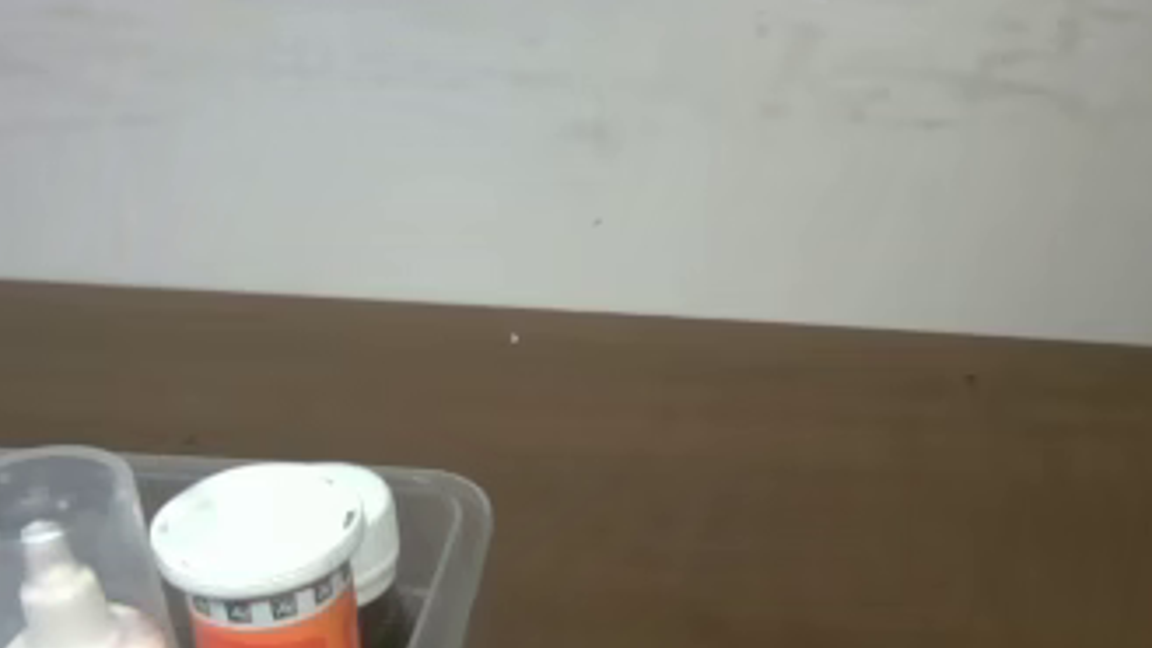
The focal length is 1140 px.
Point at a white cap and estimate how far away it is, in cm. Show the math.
Location: (257, 530)
Edges: (157, 551), (359, 510)
Span in the image = sqrt((359 - 157)^2 + (551 - 510)^2) = 206 px
True span ≈ 3.3 cm
Distance from the camera = focal length * true span / span in the image = 1140 * 3.3 / 206 = 18.3 cm
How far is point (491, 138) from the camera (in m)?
0.593
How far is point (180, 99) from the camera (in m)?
0.592
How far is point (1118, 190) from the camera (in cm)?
58.4
